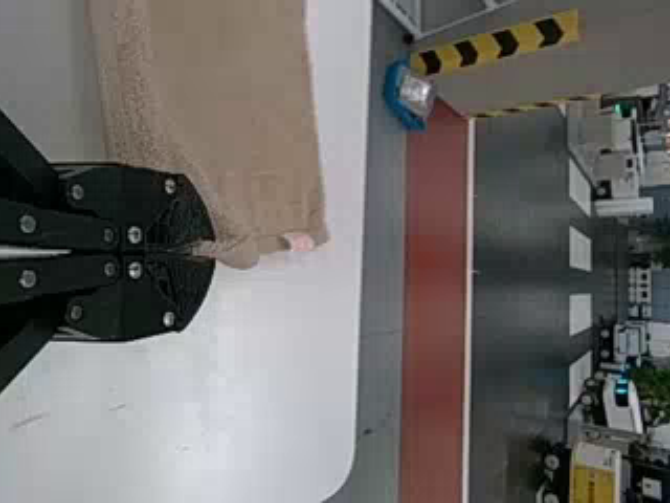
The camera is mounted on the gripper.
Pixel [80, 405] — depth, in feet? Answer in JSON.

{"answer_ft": 1.0}

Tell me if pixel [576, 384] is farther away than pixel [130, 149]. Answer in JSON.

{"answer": true}

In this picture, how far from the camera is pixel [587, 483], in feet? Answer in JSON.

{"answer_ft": 13.7}

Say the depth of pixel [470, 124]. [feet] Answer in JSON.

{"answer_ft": 10.0}

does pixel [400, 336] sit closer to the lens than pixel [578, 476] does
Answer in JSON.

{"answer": true}

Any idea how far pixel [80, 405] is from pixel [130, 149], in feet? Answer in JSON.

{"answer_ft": 0.5}

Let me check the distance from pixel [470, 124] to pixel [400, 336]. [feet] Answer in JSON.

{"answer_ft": 5.3}

